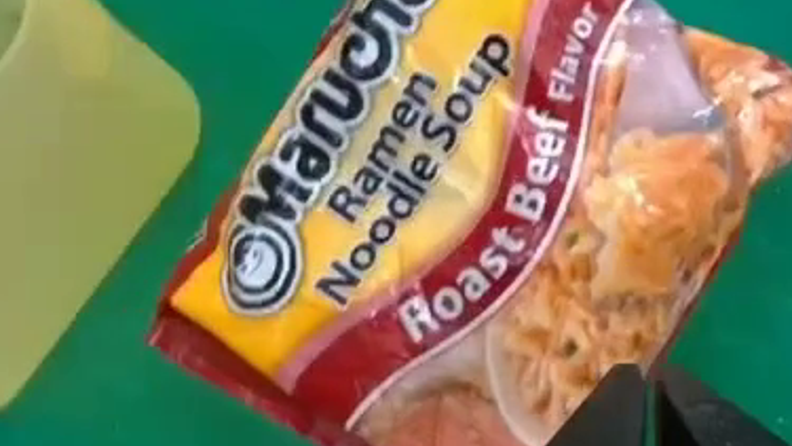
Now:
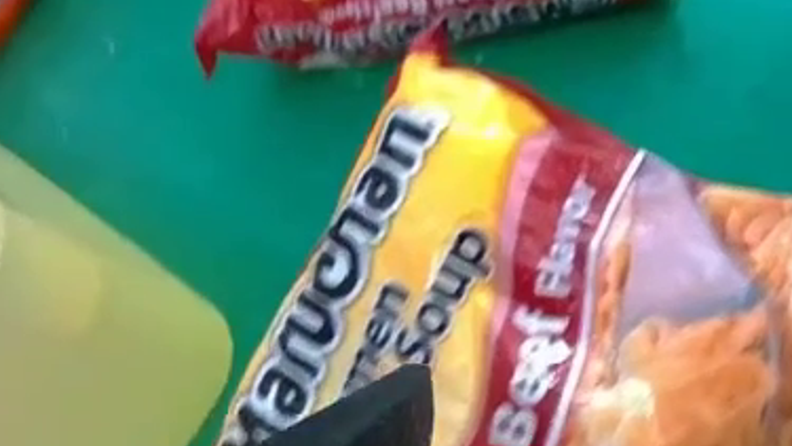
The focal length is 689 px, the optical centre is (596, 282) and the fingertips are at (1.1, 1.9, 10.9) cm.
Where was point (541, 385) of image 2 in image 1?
[552, 170]
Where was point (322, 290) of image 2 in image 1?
[350, 70]
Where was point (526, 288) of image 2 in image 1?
[539, 92]
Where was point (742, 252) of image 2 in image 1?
[708, 85]
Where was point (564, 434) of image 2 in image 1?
[570, 209]
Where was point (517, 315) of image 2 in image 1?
[529, 113]
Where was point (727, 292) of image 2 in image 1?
[696, 115]
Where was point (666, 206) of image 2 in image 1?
[654, 38]
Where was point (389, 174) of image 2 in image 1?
out of view
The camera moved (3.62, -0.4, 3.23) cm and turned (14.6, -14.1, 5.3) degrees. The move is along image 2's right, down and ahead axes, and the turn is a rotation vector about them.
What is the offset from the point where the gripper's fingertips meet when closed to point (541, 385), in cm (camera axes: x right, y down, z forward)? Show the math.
In image 1: (552, 170)
Lens distortion: small
With the camera's turn undone = (552, 170) rotated by (-14.6, 14.1, -5.3) degrees = (721, 344)
Disparity in x = 721 - 541 = 180 px
Pixels from centre = 721 - 596 = 125 px
Depth = (focal length * move right - pixels from centre * move ahead) / disparity = (689 * 3.62 - 125 * 3.23) / 180 = (2494.18 - 403.75) / 180 = 2090.43 / 180 = 11.6 cm
Right of the camera = (x - centre x) * depth / focal length = (541 - 596) * 11.6 / 689 = -0.9 cm
Down from the camera = (y - centre y) * depth / focal length = (385 - 282) * 11.6 / 689 = 1.7 cm
Offset = (right, down, depth) - fingertips = (-0.9, 1.7, 11.6) - (1.1, 1.9, 10.9) = (-2.0, -0.2, 0.7) cm
Would closing now pinch that exact spot? maybe
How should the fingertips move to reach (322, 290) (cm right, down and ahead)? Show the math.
In image 1: (350, 70)
Lens distortion: small
With the camera's turn undone = (350, 70) rotated by (-14.6, 14.1, -5.3) degrees = (527, 272)
Disparity in x = 527 - 322 = 205 px
Pixels from centre = 527 - 596 = -69 px
Depth = (focal length * move right - pixels from centre * move ahead) / disparity = (689 * 3.62 - (-69) * 3.23) / 205 = (2494.18 - (-222.87)) / 205 = 2717.05 / 205 = 13.3 cm
Right of the camera = (x - centre x) * depth / focal length = (322 - 596) * 13.3 / 689 = -5.3 cm
Down from the camera = (y - centre y) * depth / focal length = (290 - 282) * 13.3 / 689 = 0.2 cm
Offset = (right, down, depth) - fingertips = (-5.3, 0.2, 13.3) - (1.1, 1.9, 10.9) = (-6.4, -1.7, 2.4) cm
Would closing now pinch that exact spot? no
